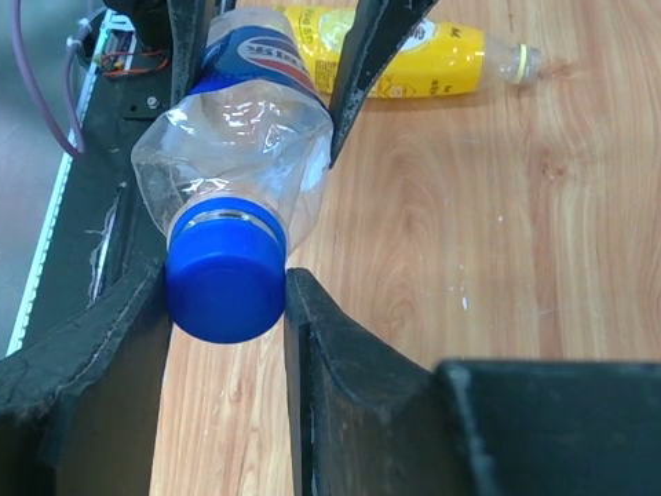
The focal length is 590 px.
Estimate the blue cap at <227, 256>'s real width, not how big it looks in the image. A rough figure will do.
27 mm.
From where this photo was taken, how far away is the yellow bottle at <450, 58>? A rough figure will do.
448 mm.
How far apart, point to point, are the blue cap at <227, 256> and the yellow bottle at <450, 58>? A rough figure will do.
375 mm.
